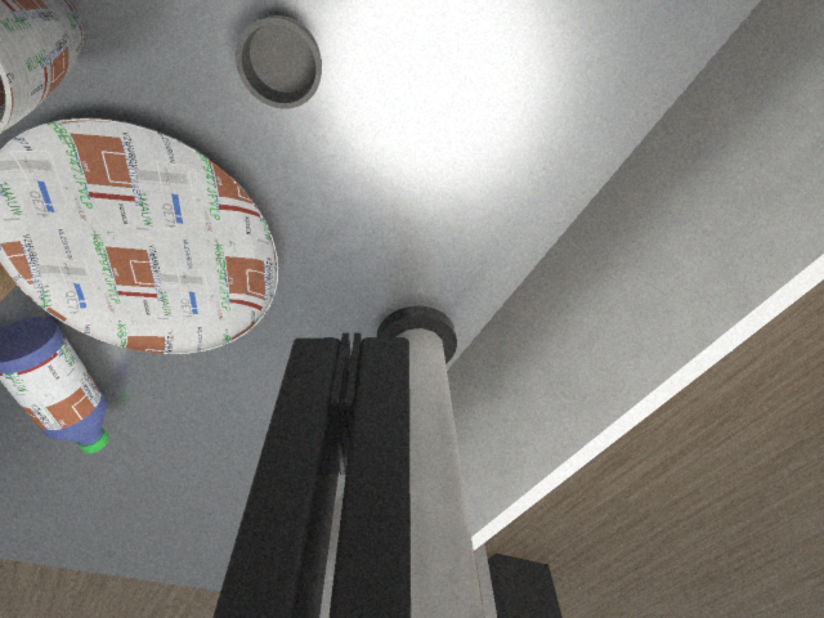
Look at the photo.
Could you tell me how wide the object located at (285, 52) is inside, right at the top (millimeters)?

52 millimetres

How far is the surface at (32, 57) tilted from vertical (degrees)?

3 deg

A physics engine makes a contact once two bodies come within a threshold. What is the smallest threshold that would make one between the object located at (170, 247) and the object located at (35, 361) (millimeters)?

11 millimetres

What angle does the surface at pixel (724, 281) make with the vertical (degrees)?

0 deg

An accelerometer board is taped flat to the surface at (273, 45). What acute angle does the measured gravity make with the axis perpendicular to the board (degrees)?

0 deg

